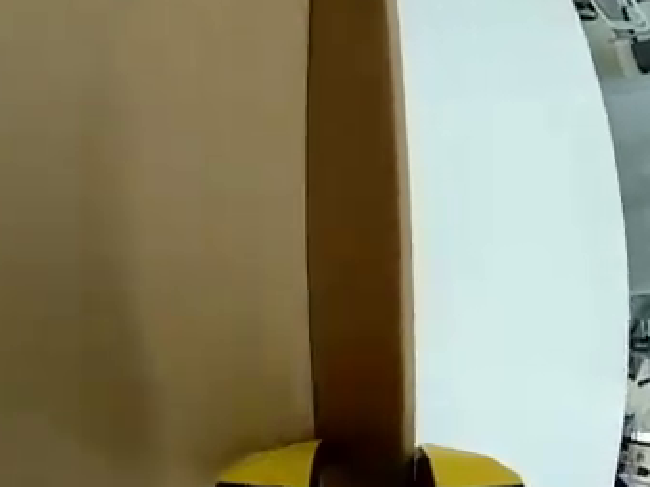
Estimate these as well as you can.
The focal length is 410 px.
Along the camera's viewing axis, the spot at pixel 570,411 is 36.1 cm out.
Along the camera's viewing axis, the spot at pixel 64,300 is 9.6 cm out.
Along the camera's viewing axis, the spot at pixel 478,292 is 28.0 cm out.
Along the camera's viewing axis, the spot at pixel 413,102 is 25.8 cm out.
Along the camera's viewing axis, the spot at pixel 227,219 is 12.5 cm out.
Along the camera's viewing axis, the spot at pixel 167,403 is 10.8 cm out.
